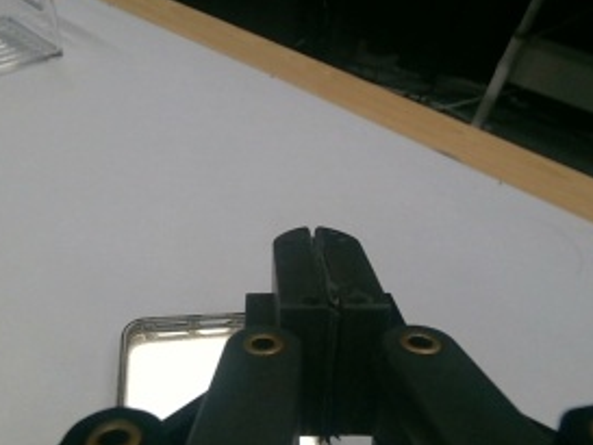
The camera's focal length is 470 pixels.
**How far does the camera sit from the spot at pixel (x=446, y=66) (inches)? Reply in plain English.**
From where the picture was taken, the spot at pixel (x=446, y=66) is about 78.4 in away.

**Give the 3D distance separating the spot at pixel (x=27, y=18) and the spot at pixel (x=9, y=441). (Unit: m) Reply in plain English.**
The direct distance between the spot at pixel (x=27, y=18) and the spot at pixel (x=9, y=441) works out to 0.391 m.

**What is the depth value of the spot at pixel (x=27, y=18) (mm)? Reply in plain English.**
The spot at pixel (x=27, y=18) has a depth from the camera of 416 mm.

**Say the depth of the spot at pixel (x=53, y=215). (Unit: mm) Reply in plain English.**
The spot at pixel (x=53, y=215) has a depth from the camera of 248 mm.

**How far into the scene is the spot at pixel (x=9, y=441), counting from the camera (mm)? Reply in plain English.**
The distance between the lens and the spot at pixel (x=9, y=441) is 164 mm.

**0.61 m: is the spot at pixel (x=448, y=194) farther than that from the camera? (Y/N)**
N

